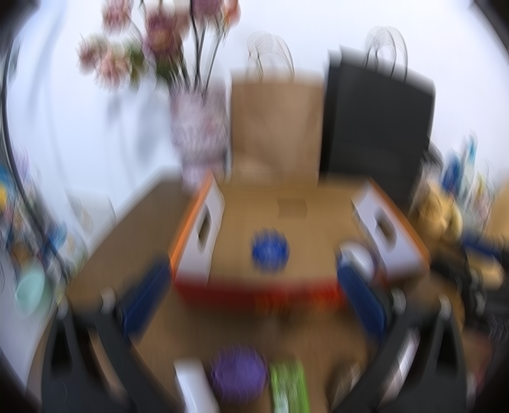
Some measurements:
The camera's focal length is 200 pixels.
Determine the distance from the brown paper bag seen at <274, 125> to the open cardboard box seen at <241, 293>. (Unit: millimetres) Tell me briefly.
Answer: About 335 millimeters, straight-line.
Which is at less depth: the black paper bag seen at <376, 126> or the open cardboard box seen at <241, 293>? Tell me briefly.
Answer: The open cardboard box.
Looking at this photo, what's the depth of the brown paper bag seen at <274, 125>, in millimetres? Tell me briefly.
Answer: 392 millimeters, roughly.
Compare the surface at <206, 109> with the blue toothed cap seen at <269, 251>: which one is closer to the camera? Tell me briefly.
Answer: The blue toothed cap seen at <269, 251> is closer to the camera.
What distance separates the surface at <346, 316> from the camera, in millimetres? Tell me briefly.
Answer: Close to 196 millimeters.
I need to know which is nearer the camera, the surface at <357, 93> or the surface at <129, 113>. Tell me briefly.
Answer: Closer: the surface at <357, 93>
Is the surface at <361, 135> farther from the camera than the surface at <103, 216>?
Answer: No
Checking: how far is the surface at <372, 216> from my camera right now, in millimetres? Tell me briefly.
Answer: The camera is 320 millimeters from the surface at <372, 216>.
